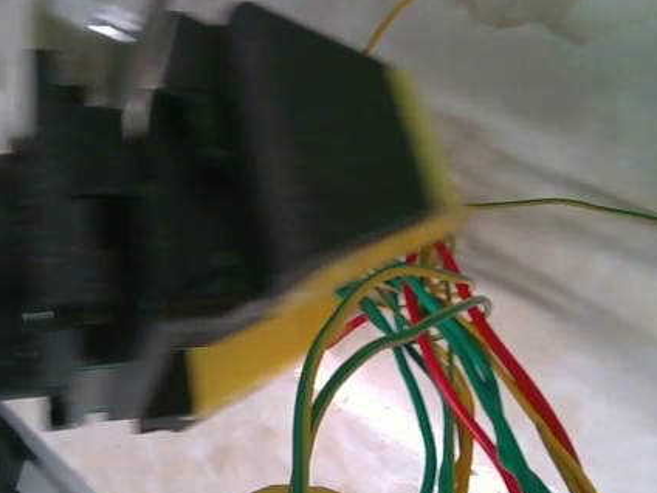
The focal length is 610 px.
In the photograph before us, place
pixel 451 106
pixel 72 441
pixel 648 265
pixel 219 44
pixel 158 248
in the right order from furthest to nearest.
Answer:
1. pixel 72 441
2. pixel 451 106
3. pixel 648 265
4. pixel 219 44
5. pixel 158 248

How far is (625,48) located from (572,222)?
53 mm

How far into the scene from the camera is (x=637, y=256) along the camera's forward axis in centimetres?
18.5

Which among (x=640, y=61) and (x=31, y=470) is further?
(x=31, y=470)

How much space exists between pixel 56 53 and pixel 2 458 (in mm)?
296

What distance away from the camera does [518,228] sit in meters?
0.202

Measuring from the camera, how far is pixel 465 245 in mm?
211

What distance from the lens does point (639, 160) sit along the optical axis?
18.6 centimetres

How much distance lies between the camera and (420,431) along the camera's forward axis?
21.3cm

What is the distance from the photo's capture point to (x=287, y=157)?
0.339ft

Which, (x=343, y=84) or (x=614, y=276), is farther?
(x=614, y=276)

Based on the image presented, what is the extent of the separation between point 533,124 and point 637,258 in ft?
0.171

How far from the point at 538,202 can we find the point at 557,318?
3.7 cm

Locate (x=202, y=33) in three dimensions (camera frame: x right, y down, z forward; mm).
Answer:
(-24, -41, 118)

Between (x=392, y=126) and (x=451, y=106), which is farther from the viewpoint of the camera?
(x=451, y=106)

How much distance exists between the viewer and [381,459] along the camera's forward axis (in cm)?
22.3

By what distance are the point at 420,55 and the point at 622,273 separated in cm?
9.9

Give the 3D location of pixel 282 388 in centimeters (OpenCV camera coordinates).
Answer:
(-1.9, 5.8, 24.4)

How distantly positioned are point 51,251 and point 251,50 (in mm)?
50

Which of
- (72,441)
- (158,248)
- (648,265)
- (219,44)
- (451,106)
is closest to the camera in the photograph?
(158,248)

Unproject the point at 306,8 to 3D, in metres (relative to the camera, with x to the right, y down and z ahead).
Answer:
(-0.009, -0.092, 0.243)

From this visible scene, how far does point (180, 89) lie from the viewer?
109 mm

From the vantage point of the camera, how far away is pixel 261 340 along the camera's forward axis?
0.621 ft
